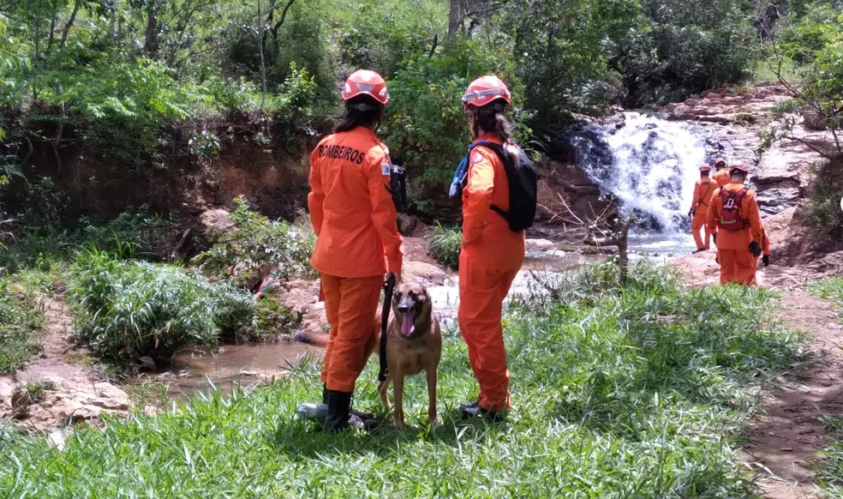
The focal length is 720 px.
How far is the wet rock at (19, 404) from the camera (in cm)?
595.3
